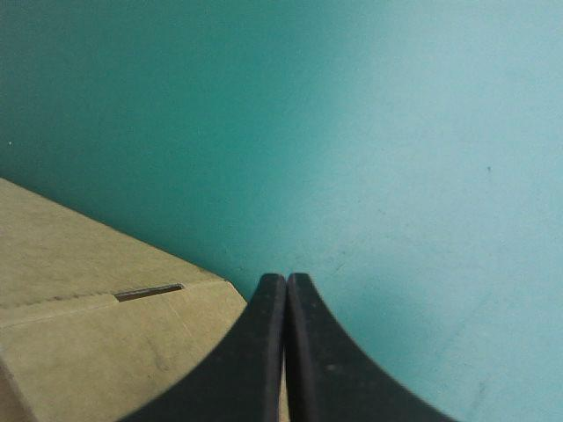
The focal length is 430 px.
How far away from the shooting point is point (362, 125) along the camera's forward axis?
1.080 ft

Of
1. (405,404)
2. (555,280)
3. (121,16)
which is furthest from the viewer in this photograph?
(121,16)

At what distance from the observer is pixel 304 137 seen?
338mm

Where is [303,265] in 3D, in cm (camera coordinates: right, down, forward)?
(1.6, 5.4, 31.7)

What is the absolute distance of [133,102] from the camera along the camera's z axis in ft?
1.22

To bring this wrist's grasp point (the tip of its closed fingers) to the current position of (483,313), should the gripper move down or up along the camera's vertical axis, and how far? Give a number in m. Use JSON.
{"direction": "down", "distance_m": 0.047}

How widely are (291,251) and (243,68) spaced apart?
15.6cm

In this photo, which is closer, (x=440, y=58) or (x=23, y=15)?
(x=440, y=58)

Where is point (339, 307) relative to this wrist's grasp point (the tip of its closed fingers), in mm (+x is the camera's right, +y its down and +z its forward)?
(40, 50, 182)

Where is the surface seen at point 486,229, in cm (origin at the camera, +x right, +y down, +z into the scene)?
(13.8, 2.6, 29.4)

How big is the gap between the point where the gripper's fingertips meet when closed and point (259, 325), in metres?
0.03

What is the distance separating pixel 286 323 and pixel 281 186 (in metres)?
0.24

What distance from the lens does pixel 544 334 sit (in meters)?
0.27

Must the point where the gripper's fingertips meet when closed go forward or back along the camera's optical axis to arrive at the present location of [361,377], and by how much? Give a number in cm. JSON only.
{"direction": "back", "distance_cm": 5.0}

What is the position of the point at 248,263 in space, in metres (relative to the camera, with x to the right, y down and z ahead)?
(-0.024, 0.055, 0.326)

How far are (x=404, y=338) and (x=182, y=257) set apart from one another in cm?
17.1

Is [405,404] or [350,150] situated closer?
[405,404]

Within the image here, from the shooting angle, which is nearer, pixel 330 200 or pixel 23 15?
pixel 330 200

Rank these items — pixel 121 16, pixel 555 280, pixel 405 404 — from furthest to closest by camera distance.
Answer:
pixel 121 16, pixel 555 280, pixel 405 404

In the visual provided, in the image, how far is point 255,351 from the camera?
0.263ft

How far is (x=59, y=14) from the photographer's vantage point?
0.41 m

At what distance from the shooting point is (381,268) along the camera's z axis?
304mm

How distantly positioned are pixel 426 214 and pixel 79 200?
27.6 cm

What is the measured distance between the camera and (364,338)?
0.974 ft

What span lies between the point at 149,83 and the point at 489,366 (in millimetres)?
331

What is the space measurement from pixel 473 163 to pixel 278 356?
0.27 m

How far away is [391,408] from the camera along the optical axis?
6.3 centimetres
